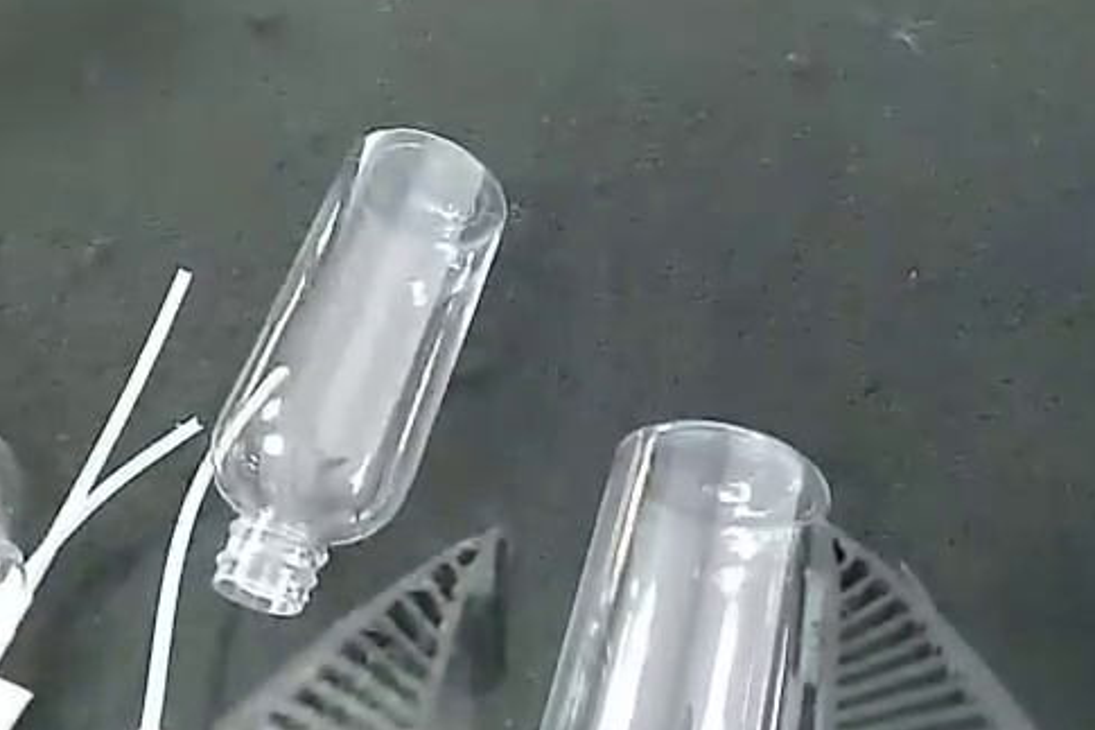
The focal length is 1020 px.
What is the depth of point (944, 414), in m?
0.212
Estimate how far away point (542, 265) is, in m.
0.248
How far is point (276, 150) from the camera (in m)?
0.285
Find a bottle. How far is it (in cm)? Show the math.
Position in the image: (323, 428)
Edges: (242, 602), (459, 150)
Span in pixels = √((459 - 242)² + (602 - 150)²) = 501 px
True span ≈ 10.9 cm
Depth = focal length · true span / span in pixels = 1020 · 10.9 / 501 = 22.2 cm
